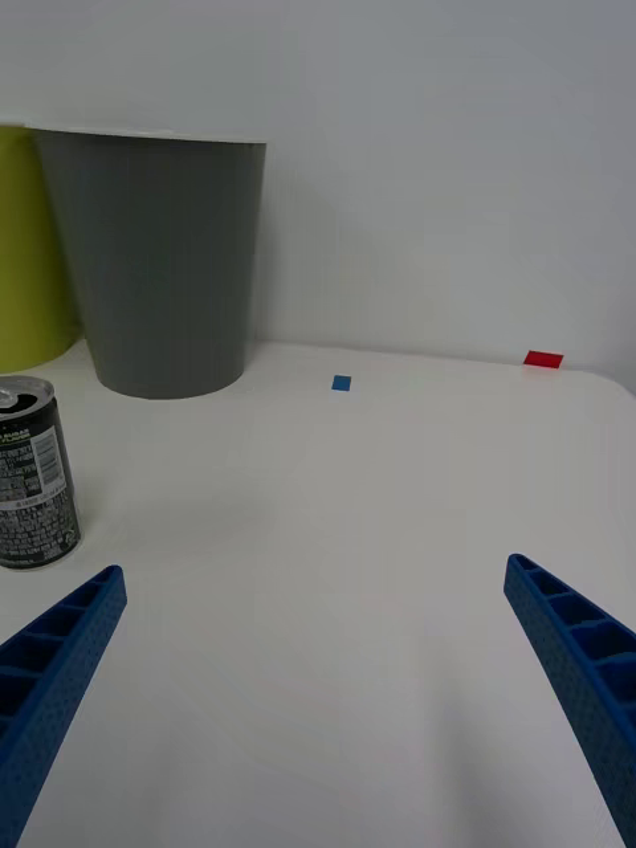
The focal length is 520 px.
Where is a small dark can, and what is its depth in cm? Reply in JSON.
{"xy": [39, 513], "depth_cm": 28.9}
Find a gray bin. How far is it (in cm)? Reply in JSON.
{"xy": [159, 260], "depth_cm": 43.6}
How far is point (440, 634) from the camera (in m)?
0.286
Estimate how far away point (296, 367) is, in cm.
59.8
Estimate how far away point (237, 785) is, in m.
0.213
